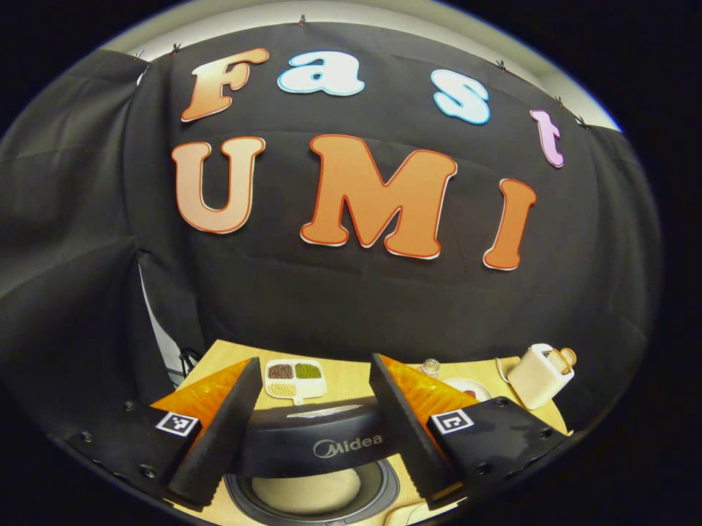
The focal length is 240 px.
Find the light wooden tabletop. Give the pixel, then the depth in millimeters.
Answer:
(354, 383), 538 millimeters

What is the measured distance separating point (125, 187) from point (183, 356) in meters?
0.843

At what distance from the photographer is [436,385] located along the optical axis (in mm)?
107

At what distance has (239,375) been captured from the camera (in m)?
0.112

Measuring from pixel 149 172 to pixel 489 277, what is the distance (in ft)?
3.567

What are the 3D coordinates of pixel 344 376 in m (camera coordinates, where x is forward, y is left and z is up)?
(0.563, 0.007, -0.346)

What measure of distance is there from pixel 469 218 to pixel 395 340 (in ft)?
1.442

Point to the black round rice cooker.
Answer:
(314, 467)

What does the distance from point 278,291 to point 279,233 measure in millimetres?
183

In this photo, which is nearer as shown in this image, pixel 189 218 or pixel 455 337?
pixel 189 218

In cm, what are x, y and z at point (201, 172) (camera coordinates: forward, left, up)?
(48.3, 38.3, 28.1)

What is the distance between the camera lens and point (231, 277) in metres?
0.599

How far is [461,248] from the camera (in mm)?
564

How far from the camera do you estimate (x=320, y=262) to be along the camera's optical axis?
0.571 metres

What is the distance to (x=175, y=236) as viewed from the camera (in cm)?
58.4

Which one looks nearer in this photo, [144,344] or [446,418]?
[446,418]

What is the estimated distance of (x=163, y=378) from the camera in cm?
71.1

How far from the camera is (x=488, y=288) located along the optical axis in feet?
1.987

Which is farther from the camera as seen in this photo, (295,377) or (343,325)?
(343,325)
